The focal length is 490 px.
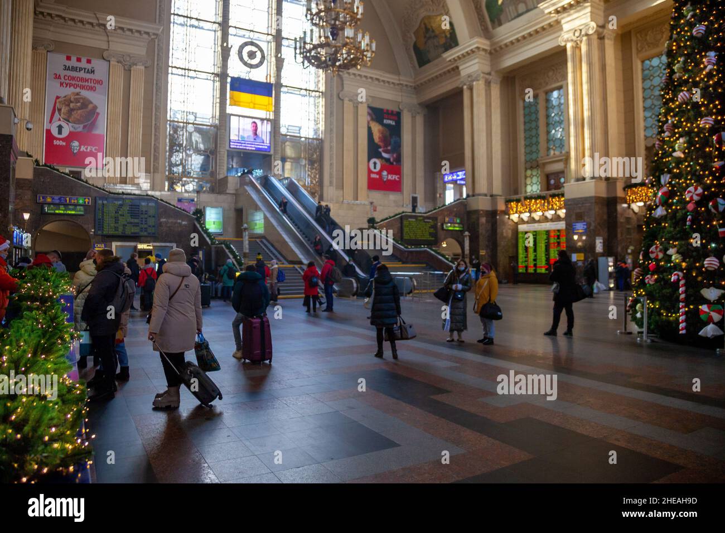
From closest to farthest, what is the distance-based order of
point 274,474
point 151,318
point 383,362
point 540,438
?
point 274,474, point 540,438, point 151,318, point 383,362

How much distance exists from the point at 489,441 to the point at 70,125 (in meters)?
26.4

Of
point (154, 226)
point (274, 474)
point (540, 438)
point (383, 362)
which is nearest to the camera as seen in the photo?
point (274, 474)

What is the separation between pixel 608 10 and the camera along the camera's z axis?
22203mm

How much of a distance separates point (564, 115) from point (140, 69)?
22607 millimetres

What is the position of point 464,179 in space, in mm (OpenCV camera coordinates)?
(6374, -5431, 30516)

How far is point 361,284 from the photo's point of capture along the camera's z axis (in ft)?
57.0

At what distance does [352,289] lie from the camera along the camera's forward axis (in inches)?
691

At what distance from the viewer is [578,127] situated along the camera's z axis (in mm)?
22484

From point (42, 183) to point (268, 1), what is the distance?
19.8 meters

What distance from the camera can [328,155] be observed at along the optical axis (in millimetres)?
31469

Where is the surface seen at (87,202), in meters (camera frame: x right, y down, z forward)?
(-10.82, -2.54, 19.20)

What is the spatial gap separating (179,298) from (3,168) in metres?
9.84

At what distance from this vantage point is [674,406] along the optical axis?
4.61m

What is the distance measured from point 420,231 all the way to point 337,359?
20.2m

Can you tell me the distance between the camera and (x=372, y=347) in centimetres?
785

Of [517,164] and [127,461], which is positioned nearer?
[127,461]

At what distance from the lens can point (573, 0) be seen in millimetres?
21891

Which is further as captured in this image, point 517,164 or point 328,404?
point 517,164

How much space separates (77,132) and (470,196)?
20808 mm

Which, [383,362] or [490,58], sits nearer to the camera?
[383,362]

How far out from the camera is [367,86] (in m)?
32.3

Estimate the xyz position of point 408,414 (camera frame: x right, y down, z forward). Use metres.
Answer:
(0.42, 1.35, 4.44)
